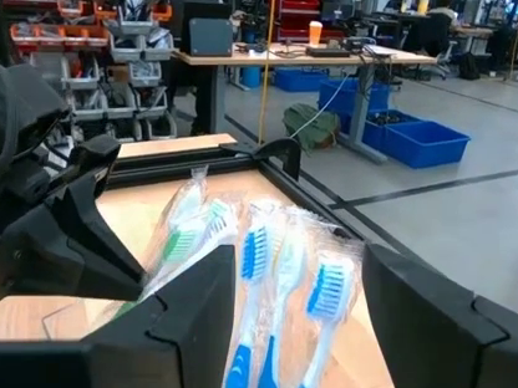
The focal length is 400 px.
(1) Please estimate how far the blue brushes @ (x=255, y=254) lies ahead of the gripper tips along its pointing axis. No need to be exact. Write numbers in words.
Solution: eight centimetres
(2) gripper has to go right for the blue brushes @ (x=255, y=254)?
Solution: no
